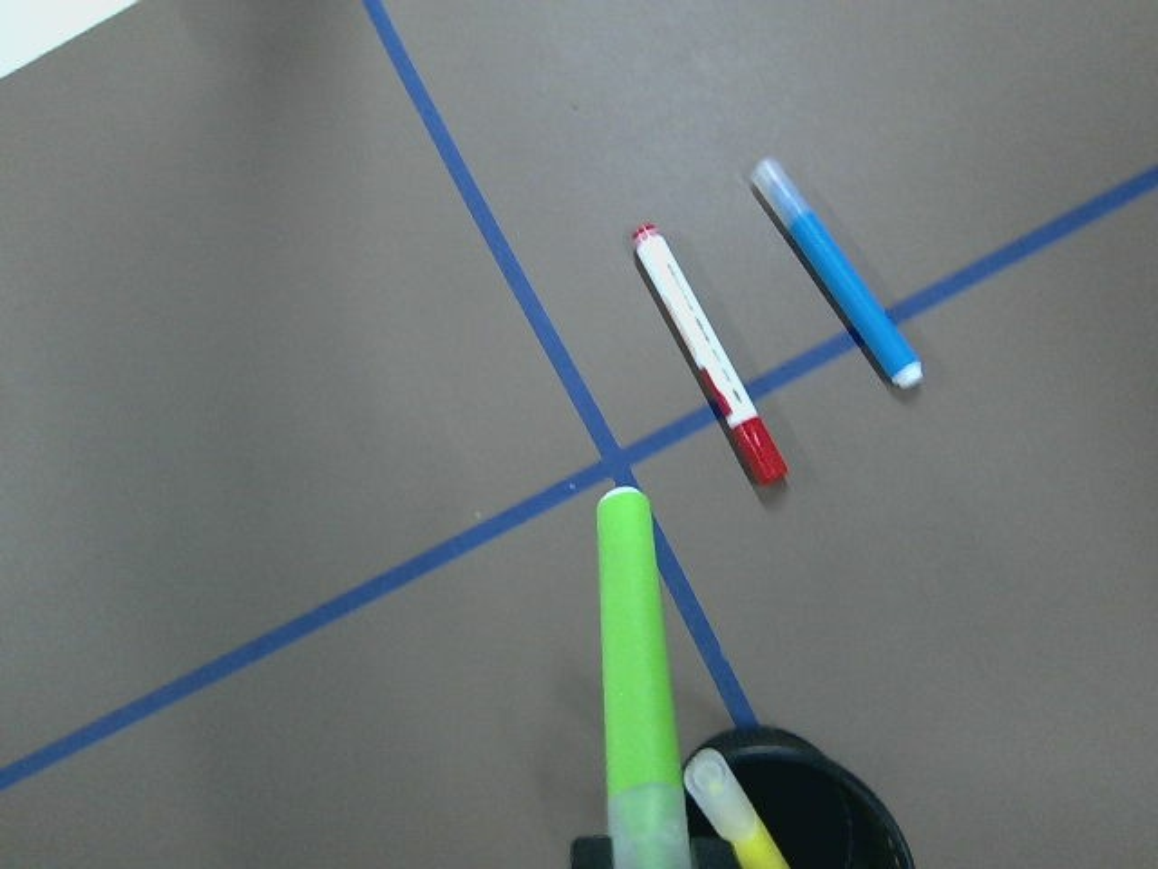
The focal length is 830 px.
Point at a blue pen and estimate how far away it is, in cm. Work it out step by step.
Location: (862, 308)
Opposite edges: (759, 165), (914, 383)
Size in the image = √((914 − 759)² + (383 − 165)²) = 267 px
Actual size ≈ 13.8 cm
Distance = focal length × actual size ÷ size in the image = 830 × 13.8 ÷ 267 = 42.9 cm
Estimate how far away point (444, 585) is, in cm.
41.9
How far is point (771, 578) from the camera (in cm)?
39.7
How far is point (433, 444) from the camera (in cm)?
43.7
